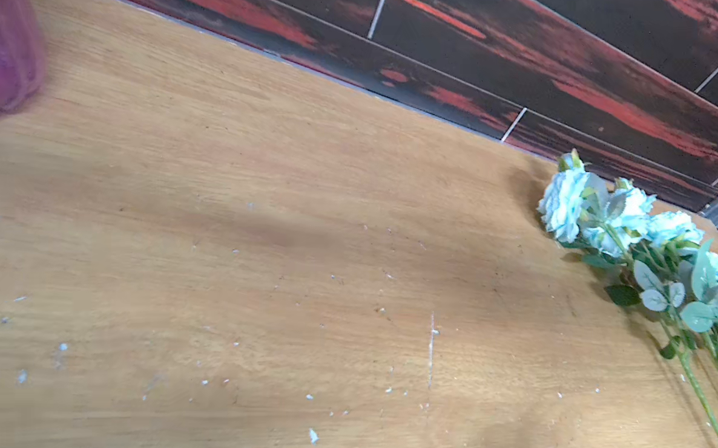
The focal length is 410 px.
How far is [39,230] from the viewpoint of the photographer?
0.261 metres

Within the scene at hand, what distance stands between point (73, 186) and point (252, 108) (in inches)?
6.08

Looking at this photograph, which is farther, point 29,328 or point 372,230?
point 372,230

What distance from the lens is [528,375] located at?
0.986ft

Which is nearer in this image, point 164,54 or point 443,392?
point 443,392

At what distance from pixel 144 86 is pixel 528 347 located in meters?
0.368

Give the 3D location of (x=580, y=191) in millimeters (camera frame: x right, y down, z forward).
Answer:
(240, -33, 404)

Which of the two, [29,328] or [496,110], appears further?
[496,110]

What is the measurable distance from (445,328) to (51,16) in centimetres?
38.4

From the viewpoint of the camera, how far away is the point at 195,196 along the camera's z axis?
31.0 cm

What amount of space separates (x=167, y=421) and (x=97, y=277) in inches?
3.45

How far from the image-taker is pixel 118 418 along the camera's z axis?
0.211 meters

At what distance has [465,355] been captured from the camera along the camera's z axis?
29.5 cm

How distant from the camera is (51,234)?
261mm

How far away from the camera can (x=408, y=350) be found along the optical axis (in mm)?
282

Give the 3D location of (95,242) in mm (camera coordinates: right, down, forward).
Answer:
(-146, 11, 266)

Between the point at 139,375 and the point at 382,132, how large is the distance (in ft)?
1.001

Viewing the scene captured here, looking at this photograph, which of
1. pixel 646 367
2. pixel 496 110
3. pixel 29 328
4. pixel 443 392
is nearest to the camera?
pixel 29 328

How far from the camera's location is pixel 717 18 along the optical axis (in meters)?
0.438

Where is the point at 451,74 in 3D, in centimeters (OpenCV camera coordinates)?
(11.5, -16.7, 48.6)

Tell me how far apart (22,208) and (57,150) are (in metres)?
0.048

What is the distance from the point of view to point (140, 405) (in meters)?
0.217

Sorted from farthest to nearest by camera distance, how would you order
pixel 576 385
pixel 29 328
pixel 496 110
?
pixel 496 110 → pixel 576 385 → pixel 29 328
